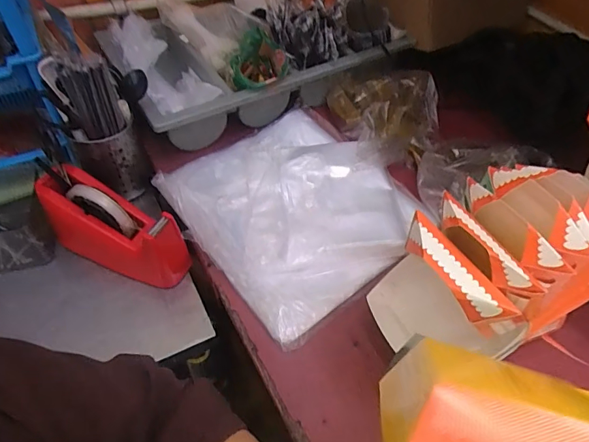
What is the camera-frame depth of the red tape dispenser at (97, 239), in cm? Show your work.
Edge pixels: (33, 185), (191, 264)
Actual span parallel to the image plane ≈ 23.2 cm
Span in the image = √((191 - 33)² + (264 - 185)²) = 177 px
Focal length ≈ 440 px
Depth = focal length × actual span / span in the image = 440 × 23.2 / 177 = 57.7 cm
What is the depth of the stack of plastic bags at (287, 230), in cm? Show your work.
Edge pixels: (154, 176), (295, 346)
Actual span parallel to the image plane ≈ 31.6 cm
Span in the image = √((295 - 154)² + (346 - 176)²) = 221 px
Depth = focal length × actual span / span in the image = 440 × 31.6 / 221 = 62.9 cm
